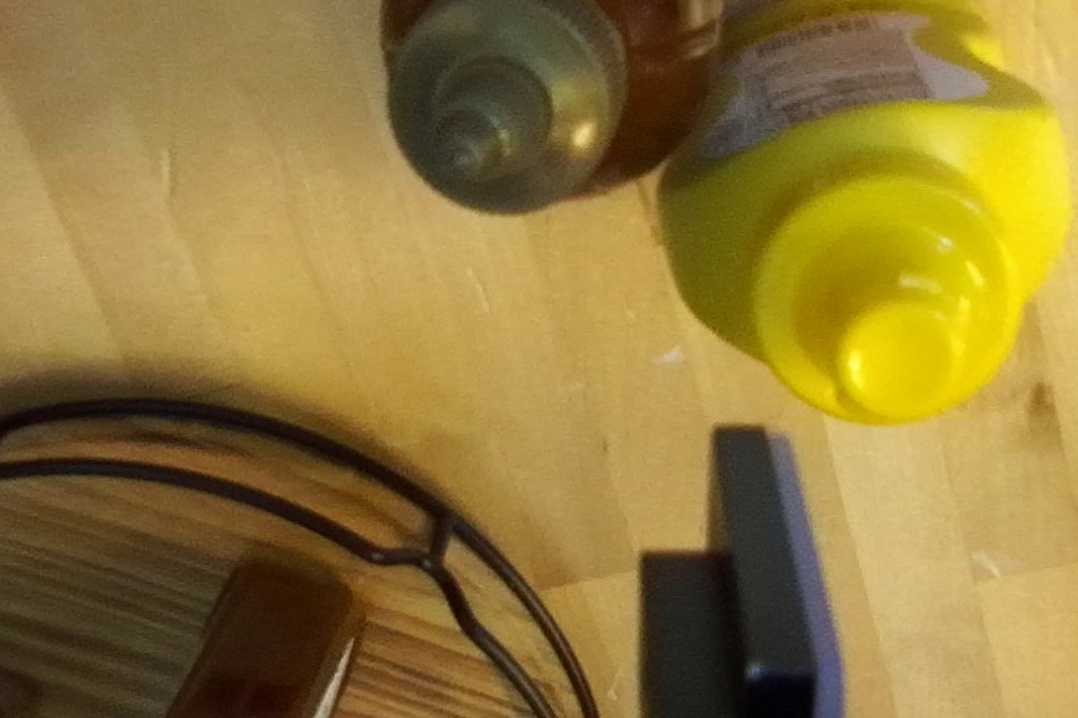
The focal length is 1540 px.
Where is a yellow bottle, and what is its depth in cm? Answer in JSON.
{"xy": [864, 188], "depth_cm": 22.7}
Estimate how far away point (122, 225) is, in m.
0.384
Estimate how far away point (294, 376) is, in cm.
39.6
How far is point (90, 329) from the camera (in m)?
0.396
